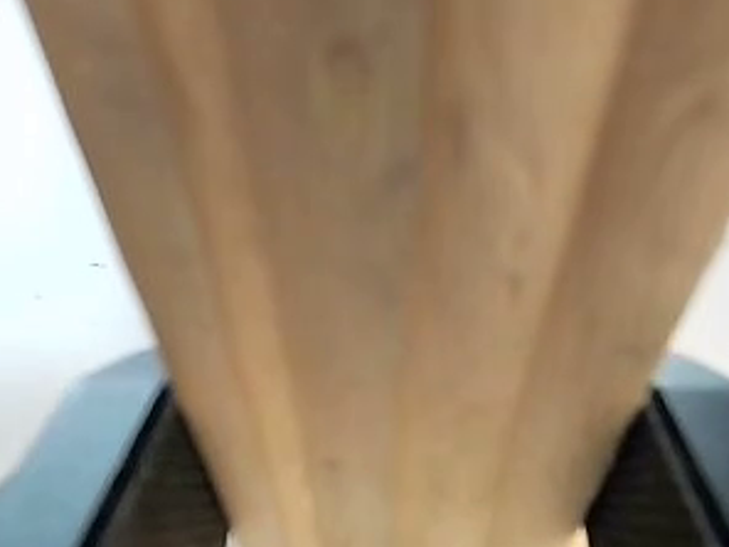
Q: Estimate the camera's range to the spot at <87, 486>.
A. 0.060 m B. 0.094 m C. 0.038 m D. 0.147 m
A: A
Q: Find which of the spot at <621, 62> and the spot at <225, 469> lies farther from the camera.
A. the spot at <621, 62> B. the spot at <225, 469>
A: B
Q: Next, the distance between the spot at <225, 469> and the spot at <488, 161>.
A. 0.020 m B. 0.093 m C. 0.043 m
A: C
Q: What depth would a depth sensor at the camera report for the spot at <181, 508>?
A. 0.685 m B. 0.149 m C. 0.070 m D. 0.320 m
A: C
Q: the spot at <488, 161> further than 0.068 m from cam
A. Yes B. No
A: B
